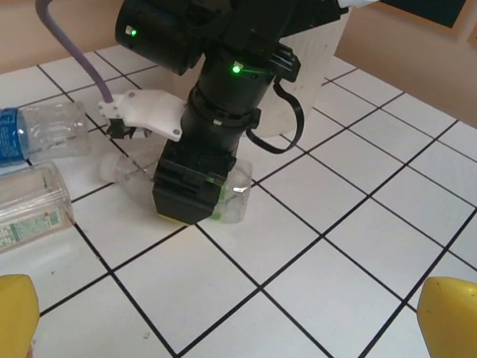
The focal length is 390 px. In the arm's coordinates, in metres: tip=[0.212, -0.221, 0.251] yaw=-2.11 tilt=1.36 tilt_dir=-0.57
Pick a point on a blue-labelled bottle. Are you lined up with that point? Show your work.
Blue-labelled bottle: pixel (8, 134)
Where the gripper would land if lowered vertically: below the image
Gap right in the image ≈ -0.209 m
Gap up in the image ≈ 0.283 m
Image right, in the arm's axes = (cos(yaw), sin(yaw)) = (cos(-2.11), sin(-2.11)) = (-0.513, -0.858)
Image up, in the arm's axes = (-sin(yaw), cos(yaw)) = (0.858, -0.513)
Move = gap right × image right + gap up × image up = -0.209 × (-0.513, -0.858) + 0.283 × (0.858, -0.513) = (0.350, 0.034) m
Target = tip + move = (0.212, -0.221) + (0.350, 0.034) = (0.562, -0.187) m
Length of the move = √(0.350² + 0.034²) = 0.352 m
Lined up (within 0.02 m)? 0.352 ≥ 0.02, so no
